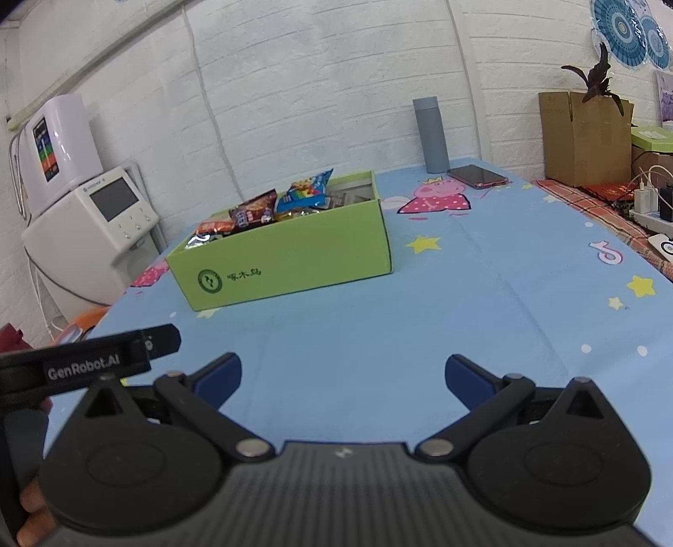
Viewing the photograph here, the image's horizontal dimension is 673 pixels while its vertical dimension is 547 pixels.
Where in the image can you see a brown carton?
(585, 139)

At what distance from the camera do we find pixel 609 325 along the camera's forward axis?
0.203 m

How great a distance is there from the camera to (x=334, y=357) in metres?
0.272

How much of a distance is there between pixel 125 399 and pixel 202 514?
4.5cm

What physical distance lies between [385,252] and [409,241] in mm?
87

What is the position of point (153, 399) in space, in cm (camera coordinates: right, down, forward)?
(-5.6, 3.4, 7.3)

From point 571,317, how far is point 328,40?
776 mm

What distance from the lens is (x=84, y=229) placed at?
23.49 inches

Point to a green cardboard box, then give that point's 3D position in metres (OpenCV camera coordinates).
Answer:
[286,265], at (-0.070, -0.016, 0.361)

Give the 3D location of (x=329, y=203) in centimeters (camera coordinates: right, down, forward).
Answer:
(-2.2, -9.6, 38.5)

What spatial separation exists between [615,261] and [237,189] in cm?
85.9

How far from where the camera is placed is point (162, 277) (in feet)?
1.859

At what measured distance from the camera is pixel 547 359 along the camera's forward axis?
8.00 inches

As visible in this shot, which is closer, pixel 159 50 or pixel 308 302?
pixel 308 302

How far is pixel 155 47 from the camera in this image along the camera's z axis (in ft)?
1.878

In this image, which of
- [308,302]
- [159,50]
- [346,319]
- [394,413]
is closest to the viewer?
[394,413]

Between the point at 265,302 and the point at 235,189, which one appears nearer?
the point at 265,302

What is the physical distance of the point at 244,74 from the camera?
0.651 metres

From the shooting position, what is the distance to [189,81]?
645 millimetres
